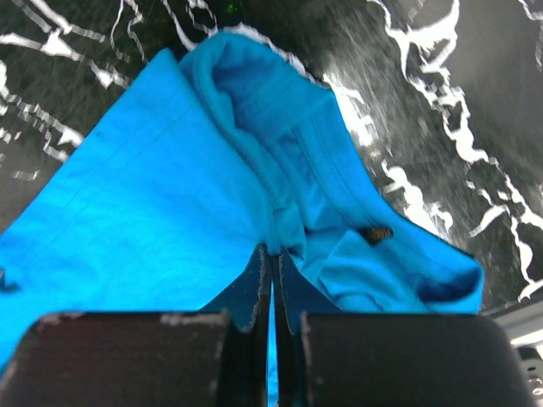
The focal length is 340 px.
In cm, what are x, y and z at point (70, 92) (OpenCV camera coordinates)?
(-8.8, -4.8, 15.0)

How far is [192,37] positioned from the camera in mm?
136

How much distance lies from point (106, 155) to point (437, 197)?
16.5 cm

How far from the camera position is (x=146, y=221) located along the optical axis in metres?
0.17

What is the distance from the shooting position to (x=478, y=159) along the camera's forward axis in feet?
0.54

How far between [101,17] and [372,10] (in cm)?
10.4

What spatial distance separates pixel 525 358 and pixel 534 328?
0.03 meters

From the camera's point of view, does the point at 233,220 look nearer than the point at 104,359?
No

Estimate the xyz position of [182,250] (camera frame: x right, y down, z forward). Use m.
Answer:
(-0.047, 0.025, 0.181)

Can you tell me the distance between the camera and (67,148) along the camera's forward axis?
165 mm

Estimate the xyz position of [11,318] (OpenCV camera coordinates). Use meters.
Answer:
(-0.160, 0.071, 0.210)

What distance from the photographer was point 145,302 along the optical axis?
20.2 centimetres

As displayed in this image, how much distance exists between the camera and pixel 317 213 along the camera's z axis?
170mm

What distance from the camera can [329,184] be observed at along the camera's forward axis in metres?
0.16

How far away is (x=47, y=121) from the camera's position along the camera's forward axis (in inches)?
6.19

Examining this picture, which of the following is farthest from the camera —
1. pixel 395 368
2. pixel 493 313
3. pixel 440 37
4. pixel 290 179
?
pixel 493 313

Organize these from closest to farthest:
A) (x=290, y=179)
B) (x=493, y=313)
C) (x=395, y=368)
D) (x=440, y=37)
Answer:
(x=395, y=368) → (x=440, y=37) → (x=290, y=179) → (x=493, y=313)

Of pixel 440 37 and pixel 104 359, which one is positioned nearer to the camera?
pixel 104 359

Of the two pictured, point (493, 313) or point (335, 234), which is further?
point (493, 313)

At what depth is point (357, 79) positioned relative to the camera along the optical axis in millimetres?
144

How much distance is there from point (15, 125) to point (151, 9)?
87 mm

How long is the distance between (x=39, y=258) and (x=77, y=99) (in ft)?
0.32
